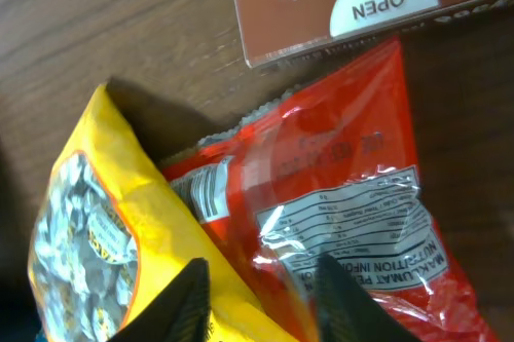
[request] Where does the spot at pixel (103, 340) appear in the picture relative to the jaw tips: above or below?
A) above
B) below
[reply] B)
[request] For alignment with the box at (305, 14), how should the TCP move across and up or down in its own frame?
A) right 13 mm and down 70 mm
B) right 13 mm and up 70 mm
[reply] B)
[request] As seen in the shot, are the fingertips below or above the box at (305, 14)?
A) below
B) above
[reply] A)
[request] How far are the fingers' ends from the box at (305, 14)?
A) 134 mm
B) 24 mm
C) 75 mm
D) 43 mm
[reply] C)
